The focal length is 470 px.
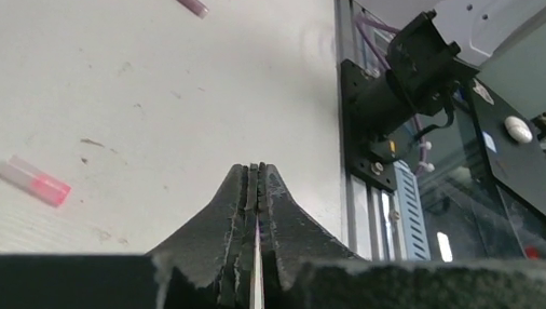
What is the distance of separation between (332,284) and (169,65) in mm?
392

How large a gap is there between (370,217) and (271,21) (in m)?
0.260

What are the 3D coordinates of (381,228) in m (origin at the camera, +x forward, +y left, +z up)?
(0.476, -0.107, -0.073)

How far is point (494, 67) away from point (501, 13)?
0.494 m

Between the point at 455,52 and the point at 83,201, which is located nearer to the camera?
the point at 83,201

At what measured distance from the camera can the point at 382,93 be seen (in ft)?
1.749

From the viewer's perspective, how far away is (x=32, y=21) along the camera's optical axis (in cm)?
33.9

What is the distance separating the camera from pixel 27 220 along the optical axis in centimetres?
26.4

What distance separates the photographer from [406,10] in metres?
0.817

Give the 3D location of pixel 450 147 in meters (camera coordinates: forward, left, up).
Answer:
(0.678, -0.254, 0.011)

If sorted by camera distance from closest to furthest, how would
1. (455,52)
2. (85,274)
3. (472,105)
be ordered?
(85,274), (455,52), (472,105)

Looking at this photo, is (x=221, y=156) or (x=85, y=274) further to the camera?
(x=221, y=156)

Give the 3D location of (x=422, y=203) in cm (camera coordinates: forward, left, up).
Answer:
(54.9, -17.2, -5.6)

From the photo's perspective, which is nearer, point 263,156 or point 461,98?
point 263,156

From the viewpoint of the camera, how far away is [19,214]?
26.3 centimetres

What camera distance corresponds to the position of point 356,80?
0.600 metres

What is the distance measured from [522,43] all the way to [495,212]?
36.4 centimetres

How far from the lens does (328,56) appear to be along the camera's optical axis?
1.976 feet

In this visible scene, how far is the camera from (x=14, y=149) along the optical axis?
281 mm

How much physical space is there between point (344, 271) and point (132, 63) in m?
0.373

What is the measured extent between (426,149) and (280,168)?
27.4cm

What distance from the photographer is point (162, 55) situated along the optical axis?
408 mm

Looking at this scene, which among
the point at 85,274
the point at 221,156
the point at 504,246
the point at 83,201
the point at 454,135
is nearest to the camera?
the point at 85,274
